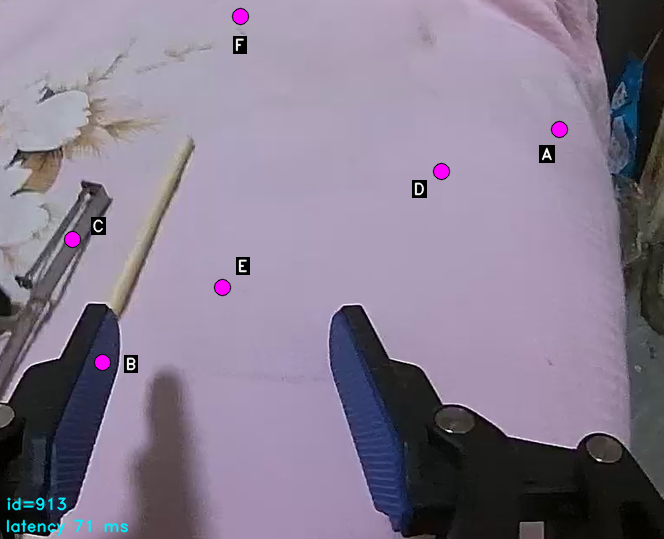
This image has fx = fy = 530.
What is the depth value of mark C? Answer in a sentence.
It's about 18.6 cm away.

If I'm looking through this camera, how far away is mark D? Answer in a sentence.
It's about 18.1 cm away.

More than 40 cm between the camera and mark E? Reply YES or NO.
NO

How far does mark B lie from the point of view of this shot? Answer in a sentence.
I'd estimate 10.1 cm.

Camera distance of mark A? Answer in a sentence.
It's about 18.6 cm away.

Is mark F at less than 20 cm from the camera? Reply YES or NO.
NO

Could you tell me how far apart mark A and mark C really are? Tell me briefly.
approx 19.3 cm

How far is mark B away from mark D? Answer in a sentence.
My estimate is 12.8 cm.

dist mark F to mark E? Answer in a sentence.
They're about 18.9 cm apart.

